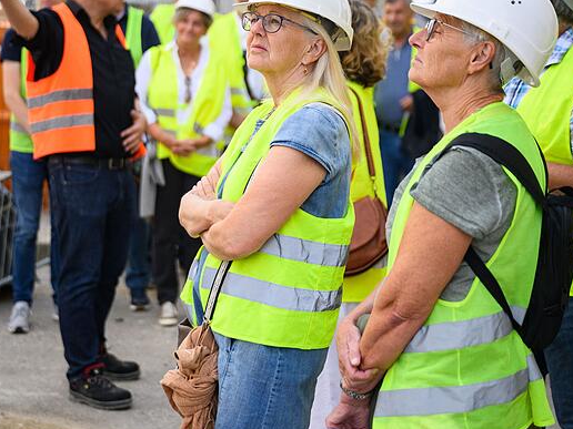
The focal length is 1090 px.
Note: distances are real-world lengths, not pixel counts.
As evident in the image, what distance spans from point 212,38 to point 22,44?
2.33 meters

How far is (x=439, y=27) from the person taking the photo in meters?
2.65

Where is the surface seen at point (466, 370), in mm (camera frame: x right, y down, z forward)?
(415, 360, 2509)

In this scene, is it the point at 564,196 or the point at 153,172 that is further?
the point at 153,172

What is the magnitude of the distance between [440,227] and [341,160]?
0.69 m

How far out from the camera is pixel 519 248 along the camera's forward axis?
2.52 m

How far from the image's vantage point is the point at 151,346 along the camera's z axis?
261 inches

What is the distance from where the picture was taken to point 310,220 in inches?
119

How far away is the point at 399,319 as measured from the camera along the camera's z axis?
8.25ft

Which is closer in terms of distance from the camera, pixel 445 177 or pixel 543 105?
pixel 445 177

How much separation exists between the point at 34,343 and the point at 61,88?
6.56 feet

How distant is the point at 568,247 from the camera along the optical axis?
8.67ft

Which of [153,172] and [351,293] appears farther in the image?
[153,172]

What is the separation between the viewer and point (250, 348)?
301 cm

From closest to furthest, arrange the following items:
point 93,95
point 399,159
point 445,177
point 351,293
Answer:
1. point 445,177
2. point 351,293
3. point 93,95
4. point 399,159

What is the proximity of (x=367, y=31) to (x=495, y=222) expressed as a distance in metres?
2.14

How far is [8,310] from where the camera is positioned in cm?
731

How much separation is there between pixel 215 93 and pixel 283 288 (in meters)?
4.12

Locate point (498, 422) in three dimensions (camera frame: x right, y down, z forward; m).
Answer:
(0.49, 0.49, 2.55)

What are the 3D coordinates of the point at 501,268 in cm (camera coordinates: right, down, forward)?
(49, 12, 250)

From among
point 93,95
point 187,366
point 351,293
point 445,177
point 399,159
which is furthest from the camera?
point 399,159

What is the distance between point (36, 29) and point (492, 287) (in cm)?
318

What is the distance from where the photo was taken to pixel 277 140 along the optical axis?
2982 mm
